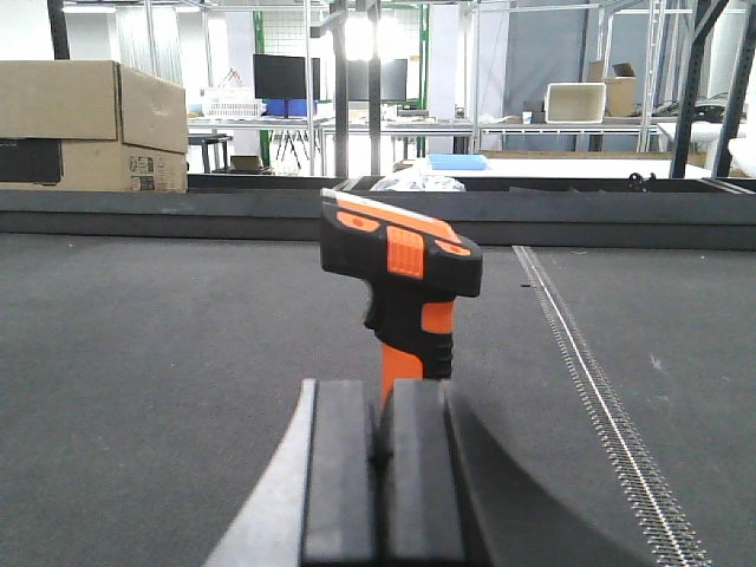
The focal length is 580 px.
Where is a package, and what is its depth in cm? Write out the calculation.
Location: (85, 124)
Opposite edges: (92, 189), (94, 61)
Span in the image = sqrt((94 - 92)^2 + (189 - 61)^2) = 128 px
Real span: about 21.5 cm
Distance from the camera = focal length * real span / span in the image = 580 * 21.5 / 128 = 97.4 cm
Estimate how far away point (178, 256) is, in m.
0.899
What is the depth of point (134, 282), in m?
0.781
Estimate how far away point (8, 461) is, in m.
0.405
